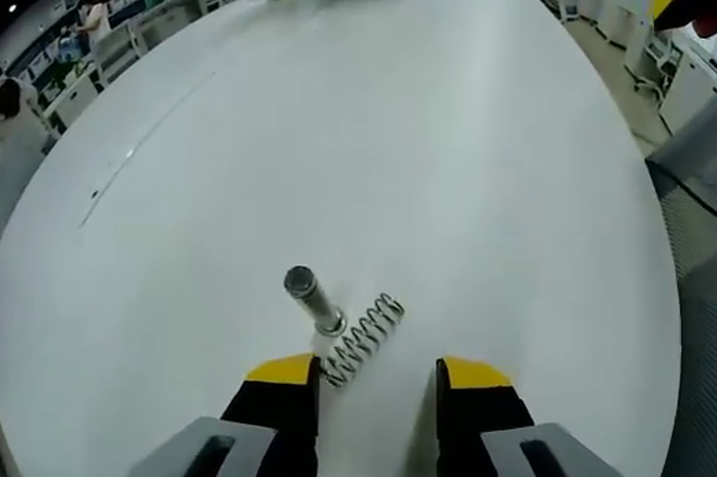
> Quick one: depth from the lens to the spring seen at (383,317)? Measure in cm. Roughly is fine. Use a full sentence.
The distance between the lens and the spring seen at (383,317) is 15 cm.
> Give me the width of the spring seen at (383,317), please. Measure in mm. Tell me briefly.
Measured across, the spring seen at (383,317) comes to 18 mm.
